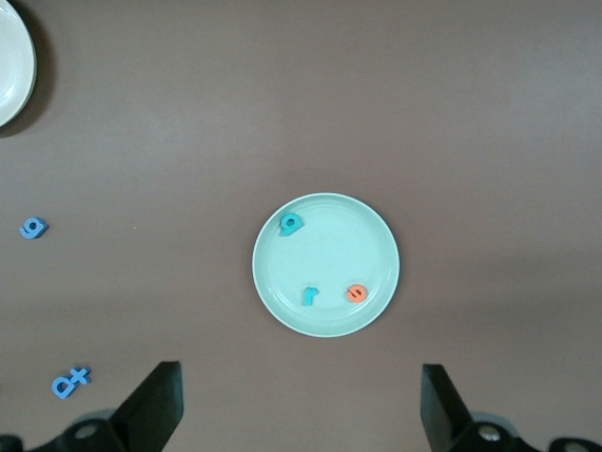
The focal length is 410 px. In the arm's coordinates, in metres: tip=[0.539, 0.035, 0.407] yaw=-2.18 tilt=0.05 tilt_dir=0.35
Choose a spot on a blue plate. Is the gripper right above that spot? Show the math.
Blue plate: pixel (324, 244)
Spot straight below the gripper: (333, 241)
Error right in the picture ~ -0.013 m
Error up in the picture ~ -0.004 m
Picture right, in the arm's axes = (cos(yaw), sin(yaw)) = (cos(-2.18), sin(-2.18)) = (-0.572, -0.820)
Picture up, in the arm's axes = (-sin(yaw), cos(yaw)) = (0.820, -0.572)
Move = error right * picture right + error up * picture up = -0.013 * (-0.572, -0.820) + (-0.004) * (0.820, -0.572) = (0.004, 0.013) m
Target = tip + move = (0.539, 0.035) + (0.004, 0.013) = (0.543, 0.048) m
Distance to move = sqrt(0.004**2 + 0.013**2) = 0.014 m
Lined up (within 0.02 m)? 0.014 < 0.02, so yes
